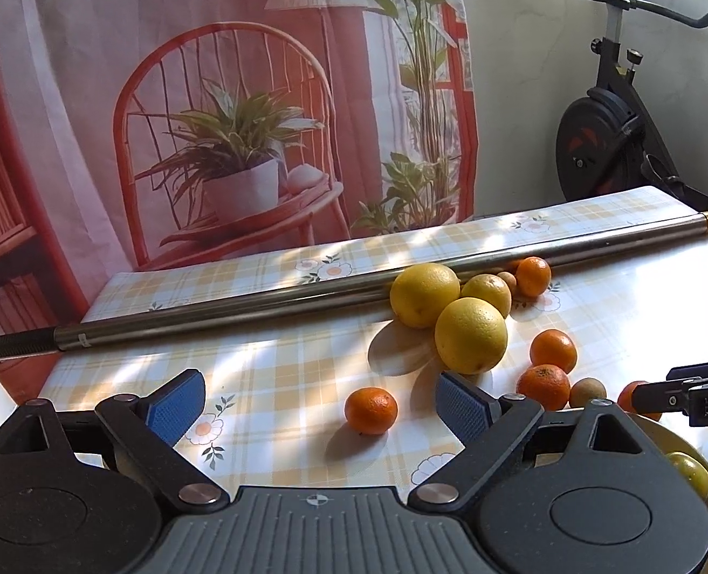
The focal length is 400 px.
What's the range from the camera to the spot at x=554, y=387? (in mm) 235 millimetres
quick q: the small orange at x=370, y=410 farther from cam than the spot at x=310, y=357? No
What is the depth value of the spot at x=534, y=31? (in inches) 45.5 inches
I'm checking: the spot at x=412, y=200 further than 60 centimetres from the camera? Yes
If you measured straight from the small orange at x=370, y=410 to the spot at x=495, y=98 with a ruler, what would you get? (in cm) 137.6 centimetres
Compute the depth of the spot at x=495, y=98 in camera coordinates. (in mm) 1279 millimetres
